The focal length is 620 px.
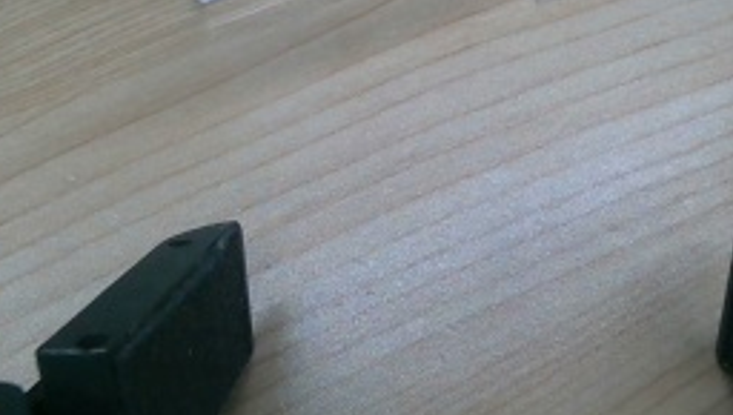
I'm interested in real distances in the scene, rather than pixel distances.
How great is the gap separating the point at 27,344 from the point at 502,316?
0.079 m

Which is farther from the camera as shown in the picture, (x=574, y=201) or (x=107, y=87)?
(x=107, y=87)

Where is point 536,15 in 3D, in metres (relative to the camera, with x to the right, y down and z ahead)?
(0.038, -0.043, 0.137)

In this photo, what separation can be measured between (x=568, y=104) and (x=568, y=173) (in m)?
0.017

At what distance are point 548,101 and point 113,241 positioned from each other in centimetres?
8.8

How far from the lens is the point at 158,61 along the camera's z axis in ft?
0.452

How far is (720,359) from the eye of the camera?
94 millimetres

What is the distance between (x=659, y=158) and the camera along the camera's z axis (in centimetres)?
11.5

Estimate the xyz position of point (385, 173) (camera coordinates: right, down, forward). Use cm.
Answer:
(0.4, -0.6, 11.9)

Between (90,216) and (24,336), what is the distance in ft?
0.078

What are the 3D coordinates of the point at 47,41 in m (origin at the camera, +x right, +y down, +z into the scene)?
(-0.069, -0.036, 0.143)

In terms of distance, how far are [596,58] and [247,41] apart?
0.248 ft

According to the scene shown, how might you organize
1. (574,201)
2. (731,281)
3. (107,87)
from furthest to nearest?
(107,87)
(574,201)
(731,281)

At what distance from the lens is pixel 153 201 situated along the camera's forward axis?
120 millimetres

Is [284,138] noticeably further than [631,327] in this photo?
Yes

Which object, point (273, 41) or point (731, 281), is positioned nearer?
point (731, 281)

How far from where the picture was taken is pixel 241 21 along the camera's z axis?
14.2cm

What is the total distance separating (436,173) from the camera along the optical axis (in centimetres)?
11.8

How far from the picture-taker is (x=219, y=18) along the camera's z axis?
0.469 feet

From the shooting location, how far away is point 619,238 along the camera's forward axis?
0.353 feet

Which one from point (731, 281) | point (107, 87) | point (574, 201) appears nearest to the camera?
point (731, 281)

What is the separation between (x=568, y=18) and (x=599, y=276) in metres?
0.063

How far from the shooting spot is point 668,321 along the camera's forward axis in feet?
0.326
